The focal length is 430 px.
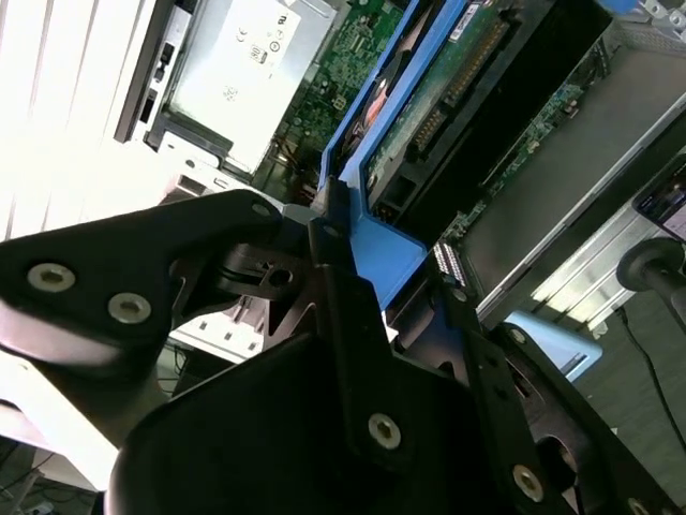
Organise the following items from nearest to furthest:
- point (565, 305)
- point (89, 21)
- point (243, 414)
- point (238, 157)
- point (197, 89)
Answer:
1. point (243, 414)
2. point (197, 89)
3. point (238, 157)
4. point (89, 21)
5. point (565, 305)

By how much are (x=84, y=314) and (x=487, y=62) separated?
0.113 metres

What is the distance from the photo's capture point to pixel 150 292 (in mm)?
72

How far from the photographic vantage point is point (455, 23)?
14.2cm

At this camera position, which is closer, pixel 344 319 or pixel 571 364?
pixel 344 319

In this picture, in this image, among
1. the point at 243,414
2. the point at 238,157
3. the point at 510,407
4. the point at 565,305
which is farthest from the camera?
the point at 565,305

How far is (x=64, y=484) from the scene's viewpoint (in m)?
2.310

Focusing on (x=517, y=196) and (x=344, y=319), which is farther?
(x=517, y=196)

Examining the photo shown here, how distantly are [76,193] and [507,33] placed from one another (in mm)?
555

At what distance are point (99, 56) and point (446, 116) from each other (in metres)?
0.455

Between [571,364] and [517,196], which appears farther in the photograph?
[571,364]

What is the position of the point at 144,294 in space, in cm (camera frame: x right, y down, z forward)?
(-3.3, 0.7, 7.1)

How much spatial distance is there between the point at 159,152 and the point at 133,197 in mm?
241

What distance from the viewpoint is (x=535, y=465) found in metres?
0.074

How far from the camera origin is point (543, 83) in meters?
0.116

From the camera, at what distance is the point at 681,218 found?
507mm

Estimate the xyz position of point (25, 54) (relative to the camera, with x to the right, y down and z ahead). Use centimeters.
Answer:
(-33.0, -20.9, 43.8)

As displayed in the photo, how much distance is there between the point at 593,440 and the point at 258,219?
0.090 m

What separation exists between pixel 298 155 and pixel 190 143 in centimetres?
14.9

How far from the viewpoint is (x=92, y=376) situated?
6.6cm

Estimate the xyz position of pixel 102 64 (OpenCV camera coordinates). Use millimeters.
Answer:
(-252, -200, 442)

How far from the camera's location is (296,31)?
0.283 metres

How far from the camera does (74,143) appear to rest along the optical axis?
48.8 centimetres
